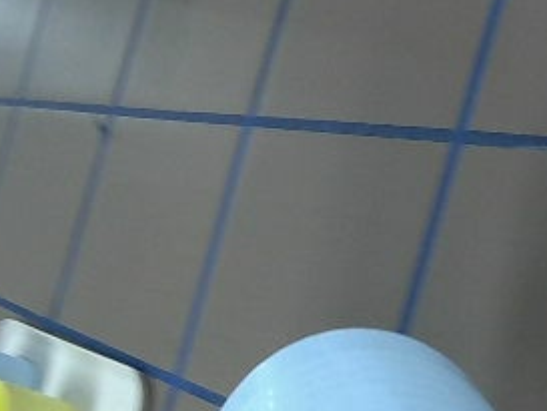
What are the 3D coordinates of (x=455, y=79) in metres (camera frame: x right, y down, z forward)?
(0.130, -0.089, 0.670)

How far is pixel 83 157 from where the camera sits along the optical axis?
1.045m

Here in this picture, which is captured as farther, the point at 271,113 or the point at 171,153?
the point at 171,153

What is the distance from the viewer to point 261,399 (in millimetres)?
167

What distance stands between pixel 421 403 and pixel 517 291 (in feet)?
1.475

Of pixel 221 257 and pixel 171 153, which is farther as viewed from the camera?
pixel 171 153

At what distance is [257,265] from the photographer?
2.538ft

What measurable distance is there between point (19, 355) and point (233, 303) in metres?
0.352

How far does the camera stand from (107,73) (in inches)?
41.55

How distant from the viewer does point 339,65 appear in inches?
30.25

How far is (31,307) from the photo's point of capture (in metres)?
1.040

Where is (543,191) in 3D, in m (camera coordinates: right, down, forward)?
(0.171, -0.009, 0.585)

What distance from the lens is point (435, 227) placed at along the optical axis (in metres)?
0.643

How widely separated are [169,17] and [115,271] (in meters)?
0.267

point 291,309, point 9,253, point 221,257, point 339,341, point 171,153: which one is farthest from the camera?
point 9,253

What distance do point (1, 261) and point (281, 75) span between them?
48.1cm

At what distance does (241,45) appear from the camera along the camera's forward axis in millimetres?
879

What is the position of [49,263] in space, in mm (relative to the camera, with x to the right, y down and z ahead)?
(-246, 65, 1039)

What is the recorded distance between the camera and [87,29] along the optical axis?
43.96 inches

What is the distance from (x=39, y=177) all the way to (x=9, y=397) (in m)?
0.327

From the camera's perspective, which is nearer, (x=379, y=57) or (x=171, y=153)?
(x=379, y=57)

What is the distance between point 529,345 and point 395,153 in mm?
194

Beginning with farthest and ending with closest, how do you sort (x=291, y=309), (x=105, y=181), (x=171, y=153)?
(x=105, y=181), (x=171, y=153), (x=291, y=309)
